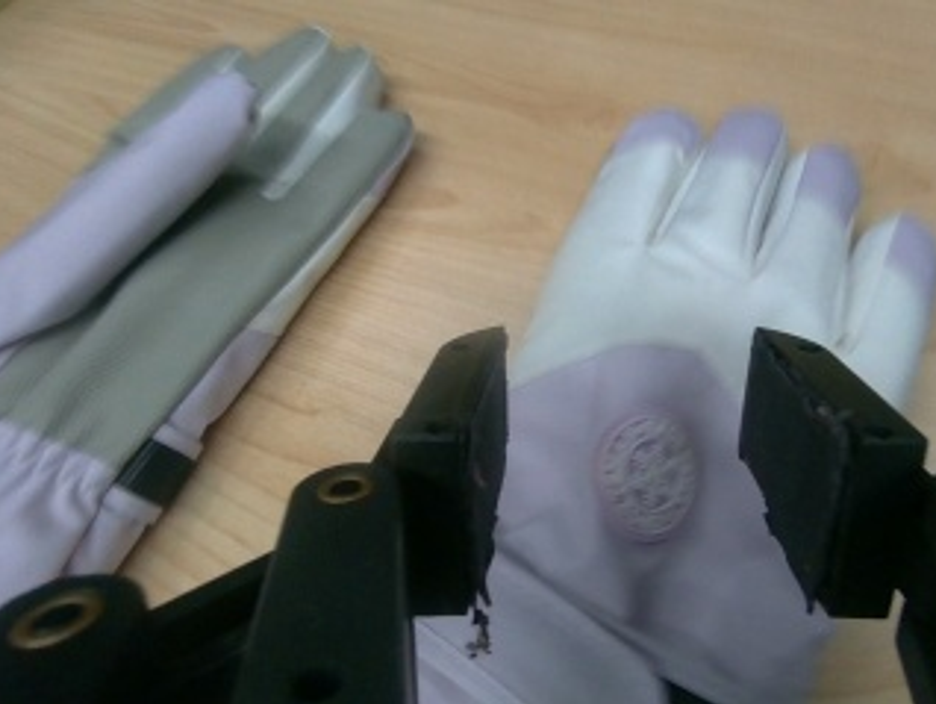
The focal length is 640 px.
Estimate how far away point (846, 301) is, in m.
0.178
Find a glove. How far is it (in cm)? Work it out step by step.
Location: (113, 328)
Endpoints: (5, 252), (224, 406)
Span in the image = sqrt((224 - 5)**2 + (406 - 252)**2) = 268 px
Actual span ~ 8.0 cm
Depth = focal length * actual span / span in the image = 640 * 8.0 / 268 = 19.1 cm
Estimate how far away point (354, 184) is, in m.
0.226
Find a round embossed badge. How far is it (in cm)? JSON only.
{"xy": [663, 496], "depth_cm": 14.1}
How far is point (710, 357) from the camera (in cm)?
16.6
